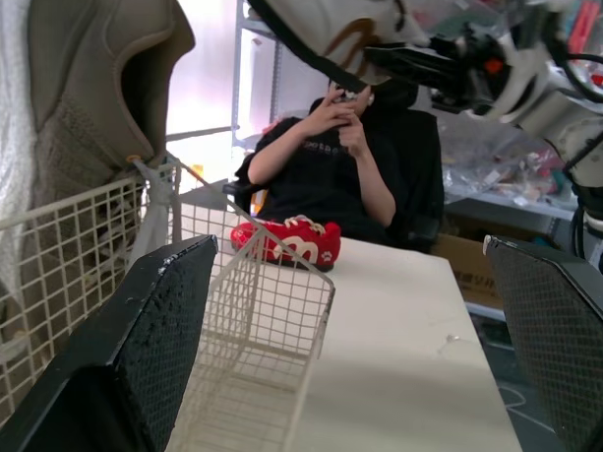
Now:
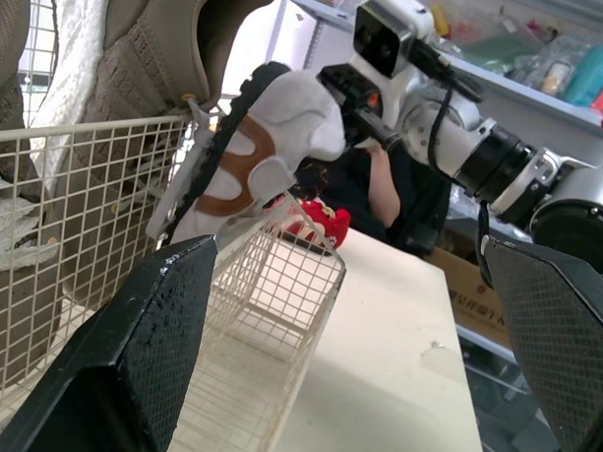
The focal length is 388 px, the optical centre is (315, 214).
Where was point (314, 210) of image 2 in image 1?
[302, 230]
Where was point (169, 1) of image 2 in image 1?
[87, 73]
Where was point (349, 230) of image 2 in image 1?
[343, 241]
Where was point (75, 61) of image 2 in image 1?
[12, 149]
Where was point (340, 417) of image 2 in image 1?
[364, 437]
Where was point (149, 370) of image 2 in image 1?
on the gripper
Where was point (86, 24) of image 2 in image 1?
[14, 111]
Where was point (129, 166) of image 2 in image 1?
[88, 240]
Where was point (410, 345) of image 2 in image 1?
[425, 344]
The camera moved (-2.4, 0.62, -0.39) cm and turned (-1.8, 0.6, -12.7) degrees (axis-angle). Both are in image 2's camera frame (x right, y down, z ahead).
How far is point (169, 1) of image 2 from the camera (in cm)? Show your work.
Same point in image 1: (87, 73)
Lens distortion: small
With the camera's turn undone = (87, 73) rotated by (1.8, -0.6, 12.7) degrees = (117, 10)
Disparity in x = 117 - 169 = -52 px
Pixels from centre = 117 - 315 = -198 px
Depth = (focal length × move right - pixels from centre × move ahead) / disparity = (388 × (-2.4) - (-198) × (-0.39)) / (-52) = (-931.2 - 77.22) / (-52) = -1008.42 / (-52) = 19.4 cm
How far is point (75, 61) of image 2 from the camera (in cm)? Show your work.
Same point in image 1: (12, 149)
Lens distortion: small
With the camera's turn undone = (12, 149) rotated by (1.8, -0.6, 12.7) degrees = (26, 69)
Disparity in x = 26 - 75 = -49 px
Pixels from centre = 26 - 315 = -289 px
Depth = (focal length × move right - pixels from centre × move ahead) / disparity = (388 × (-2.4) - (-289) × (-0.39)) / (-49) = (-931.2 - 112.71) / (-49) = -1043.91 / (-49) = 21.3 cm
